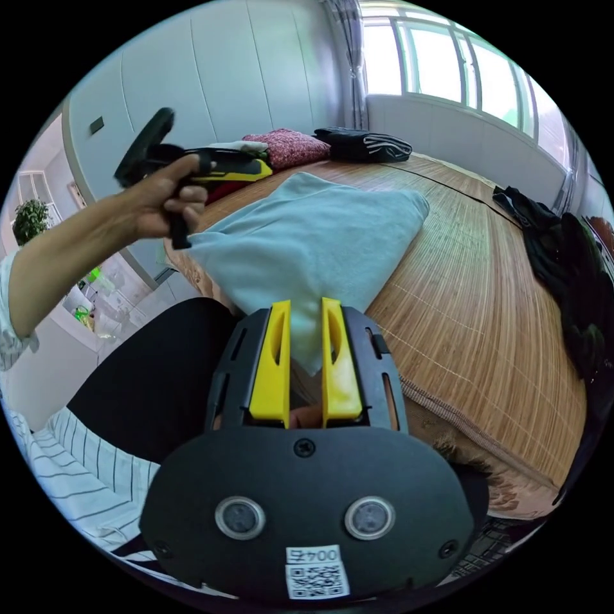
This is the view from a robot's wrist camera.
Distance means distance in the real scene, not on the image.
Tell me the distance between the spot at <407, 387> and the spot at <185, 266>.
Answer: 57.0 cm.
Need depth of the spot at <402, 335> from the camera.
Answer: 16.9 cm.
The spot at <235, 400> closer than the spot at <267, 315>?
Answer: Yes.
